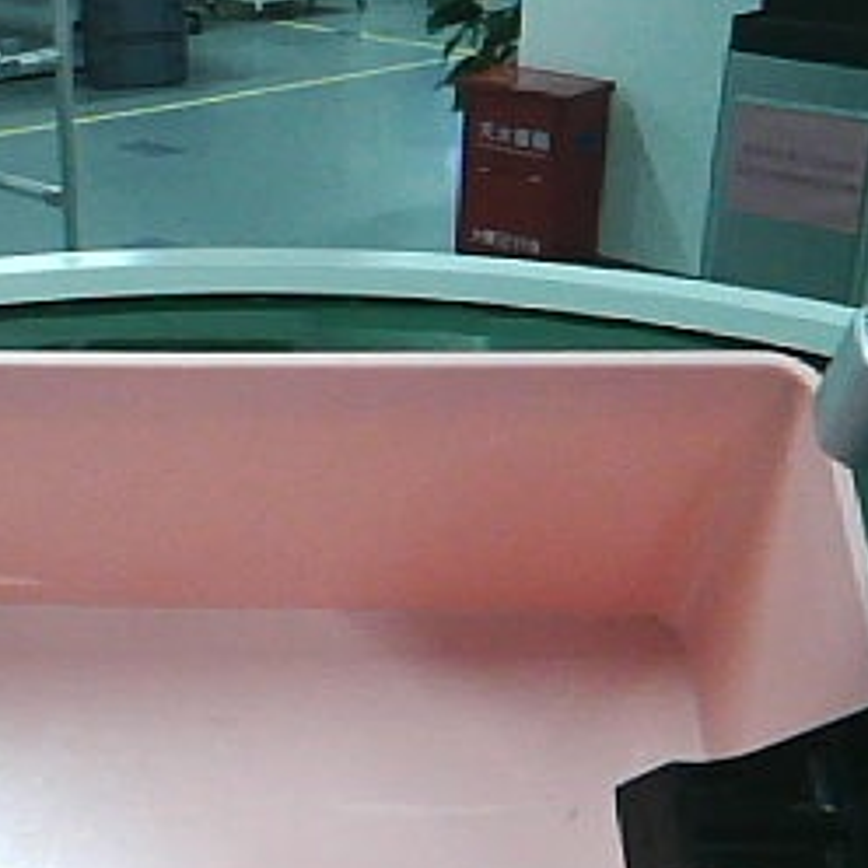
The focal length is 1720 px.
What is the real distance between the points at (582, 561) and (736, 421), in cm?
6.1
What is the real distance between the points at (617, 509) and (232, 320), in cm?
138.2
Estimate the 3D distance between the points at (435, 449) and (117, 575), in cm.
9.7
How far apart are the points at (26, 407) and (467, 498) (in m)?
0.114
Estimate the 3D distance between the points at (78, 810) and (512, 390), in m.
0.152
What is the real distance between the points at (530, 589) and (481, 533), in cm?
2.9
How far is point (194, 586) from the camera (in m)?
0.471
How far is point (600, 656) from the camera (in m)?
0.470
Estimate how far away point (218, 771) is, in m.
0.450
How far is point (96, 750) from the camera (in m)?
0.453
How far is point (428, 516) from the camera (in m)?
0.442
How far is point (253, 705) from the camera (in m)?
0.461
